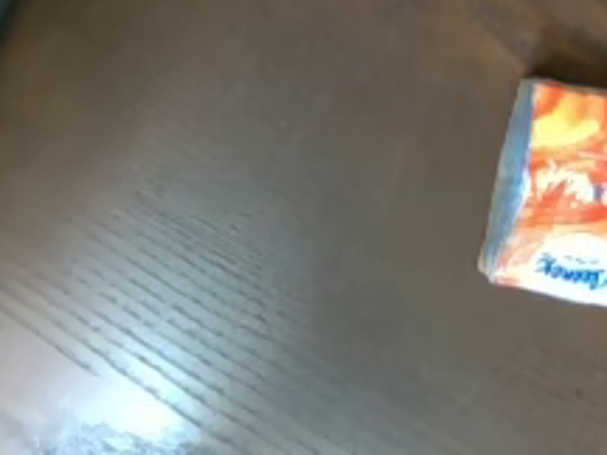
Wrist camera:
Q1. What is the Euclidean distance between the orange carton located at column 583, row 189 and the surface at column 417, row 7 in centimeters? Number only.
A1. 9.1

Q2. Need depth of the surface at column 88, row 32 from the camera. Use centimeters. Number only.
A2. 35.5

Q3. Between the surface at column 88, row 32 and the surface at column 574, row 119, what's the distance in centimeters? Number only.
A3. 18.3

